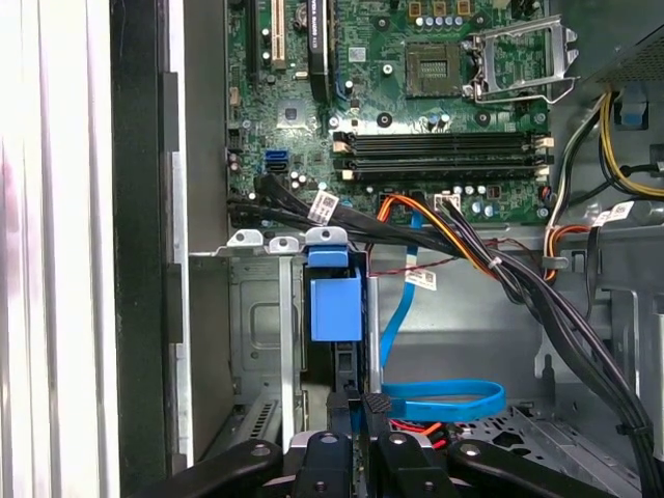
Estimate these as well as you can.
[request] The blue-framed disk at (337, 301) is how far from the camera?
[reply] 17.3 cm
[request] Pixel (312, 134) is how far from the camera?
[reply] 31.5 cm
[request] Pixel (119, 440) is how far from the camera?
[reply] 15.8 cm
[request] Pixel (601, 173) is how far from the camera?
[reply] 32.0 cm
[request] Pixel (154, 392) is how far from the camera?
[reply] 15.8 cm
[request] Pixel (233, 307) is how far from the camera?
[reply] 32.8 cm
